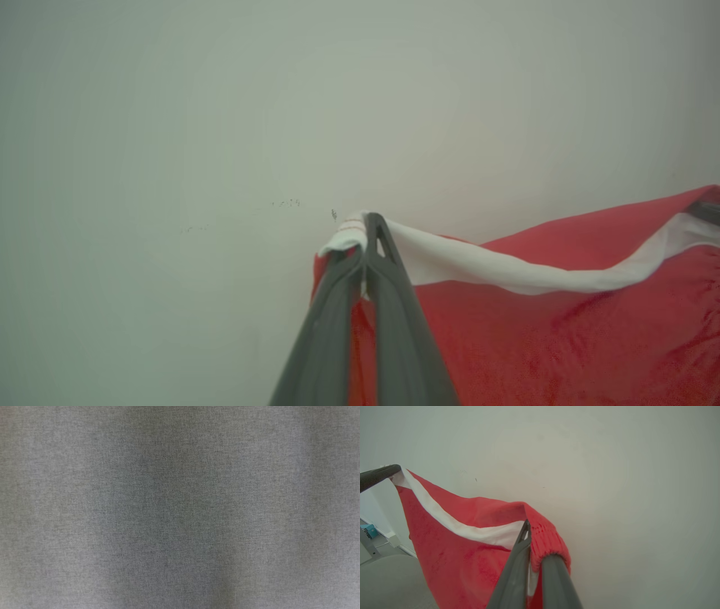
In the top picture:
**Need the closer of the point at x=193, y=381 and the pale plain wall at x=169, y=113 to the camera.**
pale plain wall at x=169, y=113

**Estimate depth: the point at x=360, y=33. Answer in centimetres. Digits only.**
22.2

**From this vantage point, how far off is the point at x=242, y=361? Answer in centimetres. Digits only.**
24.1

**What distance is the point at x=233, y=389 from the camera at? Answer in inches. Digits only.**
9.7

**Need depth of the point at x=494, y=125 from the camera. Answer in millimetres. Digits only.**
361

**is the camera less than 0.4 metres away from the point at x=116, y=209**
Yes.

